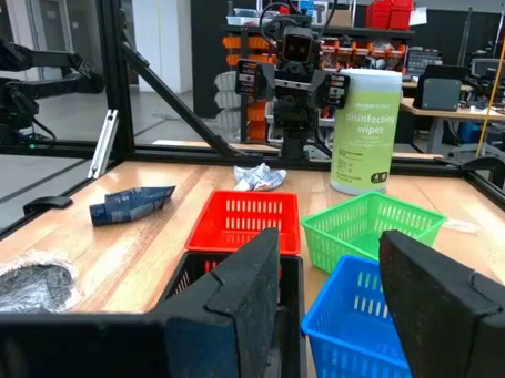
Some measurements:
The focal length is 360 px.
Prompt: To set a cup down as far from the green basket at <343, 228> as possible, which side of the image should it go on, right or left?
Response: left

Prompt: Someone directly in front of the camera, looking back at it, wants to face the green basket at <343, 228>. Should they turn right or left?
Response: left

